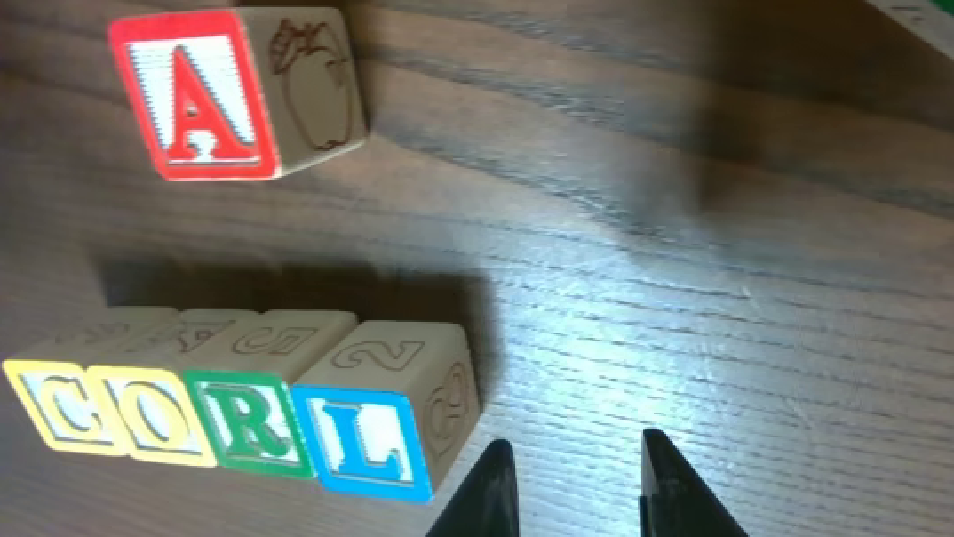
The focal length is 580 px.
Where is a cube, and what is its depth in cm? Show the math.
Location: (256, 360)
Edges: (236, 468), (281, 311)
Span in pixels = √((281 - 236)² + (468 - 311)²) = 163 px
Real span ≈ 4.0 cm
Distance = focal length · real span / span in pixels = 580 · 4.0 / 163 = 14.2 cm
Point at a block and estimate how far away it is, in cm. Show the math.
Location: (237, 75)
Edges: (232, 10), (244, 178)
Span in pixels = √((244 - 232)² + (178 - 10)²) = 168 px
Real span ≈ 2.9 cm
Distance = focal length · real span / span in pixels = 580 · 2.9 / 168 = 10.0 cm
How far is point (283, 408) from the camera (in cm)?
13.0
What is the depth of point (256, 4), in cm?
12.4
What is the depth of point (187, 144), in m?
0.107
